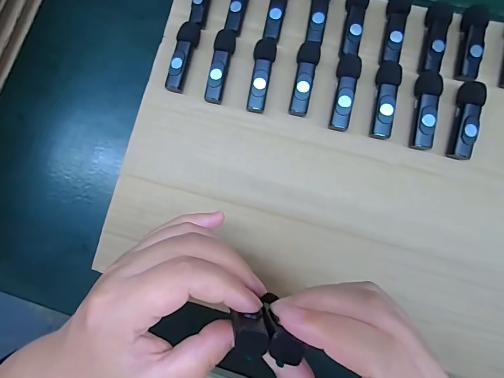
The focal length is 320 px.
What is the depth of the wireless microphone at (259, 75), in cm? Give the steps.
Edge pixels: (266, 38), (257, 112)
Real span parallel to the image plane: about 6.6 cm
Span in the image = sqrt((266 - 257)^2 + (112 - 38)^2) = 75 px
Depth = focal length * real span / span in the image = 320 * 6.6 / 75 = 28.2 cm
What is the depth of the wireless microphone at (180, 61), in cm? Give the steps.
Edge pixels: (192, 22), (170, 91)
Real span parallel to the image plane: about 6.5 cm
Span in the image = sqrt((192 - 170)^2 + (91 - 22)^2) = 72 px
Depth = focal length * real span / span in the image = 320 * 6.5 / 72 = 28.9 cm
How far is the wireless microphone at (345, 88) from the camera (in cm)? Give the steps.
Edge pixels: (352, 54), (336, 130)
Real span parallel to the image plane: about 6.7 cm
Span in the image = sqrt((352 - 336)^2 + (130 - 54)^2) = 78 px
Depth = focal length * real span / span in the image = 320 * 6.7 / 78 = 27.5 cm
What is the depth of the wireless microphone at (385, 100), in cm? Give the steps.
Edge pixels: (391, 61), (377, 138)
Real span parallel to the image plane: about 6.7 cm
Span in the image = sqrt((391 - 377)^2 + (138 - 61)^2) = 78 px
Depth = focal length * real span / span in the image = 320 * 6.7 / 78 = 27.5 cm
